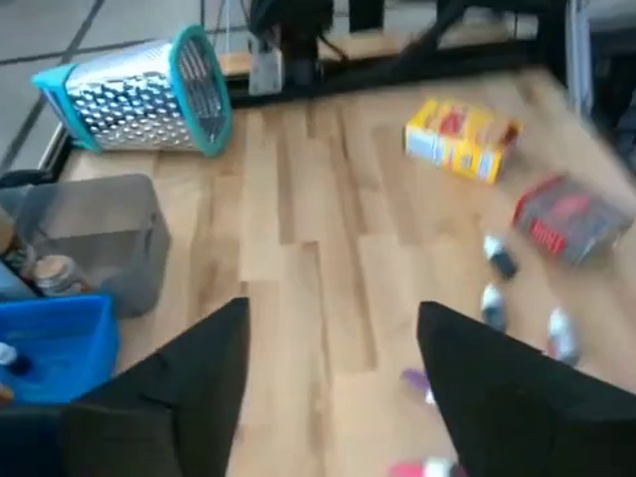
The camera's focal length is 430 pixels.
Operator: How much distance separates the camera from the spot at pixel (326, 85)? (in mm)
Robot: around 649 millimeters
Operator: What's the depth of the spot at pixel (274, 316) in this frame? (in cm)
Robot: around 42.9 centimeters
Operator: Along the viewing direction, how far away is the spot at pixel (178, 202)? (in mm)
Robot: around 543 millimeters
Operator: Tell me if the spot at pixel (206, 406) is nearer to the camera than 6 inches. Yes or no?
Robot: yes
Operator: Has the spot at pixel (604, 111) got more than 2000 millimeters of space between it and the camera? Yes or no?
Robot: no
